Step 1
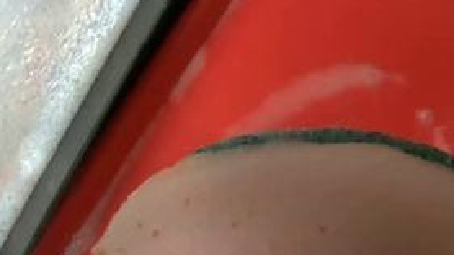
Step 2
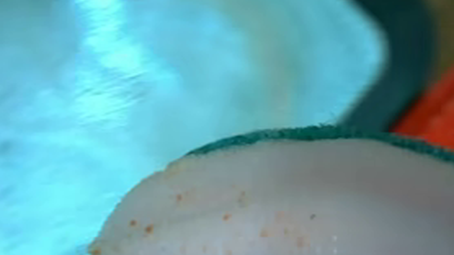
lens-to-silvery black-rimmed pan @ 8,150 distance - 219 mm
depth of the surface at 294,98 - 218 mm
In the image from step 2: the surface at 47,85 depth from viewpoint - 219 mm
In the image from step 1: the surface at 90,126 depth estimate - 190 mm
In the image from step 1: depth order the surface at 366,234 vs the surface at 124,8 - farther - the surface at 124,8
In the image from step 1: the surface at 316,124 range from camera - 219 mm
